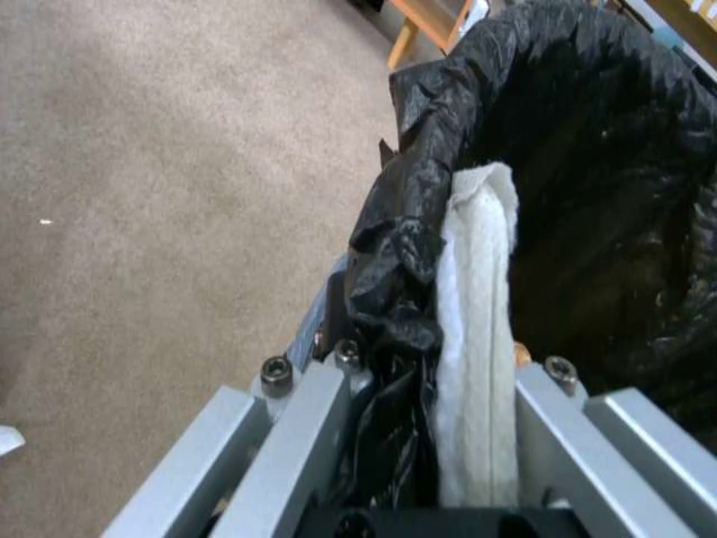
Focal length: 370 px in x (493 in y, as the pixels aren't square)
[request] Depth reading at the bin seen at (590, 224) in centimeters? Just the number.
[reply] 20
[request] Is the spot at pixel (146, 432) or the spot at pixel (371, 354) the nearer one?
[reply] spot at pixel (371, 354)
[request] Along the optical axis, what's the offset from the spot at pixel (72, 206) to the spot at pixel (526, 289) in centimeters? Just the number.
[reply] -29
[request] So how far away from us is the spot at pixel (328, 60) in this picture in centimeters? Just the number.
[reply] 109
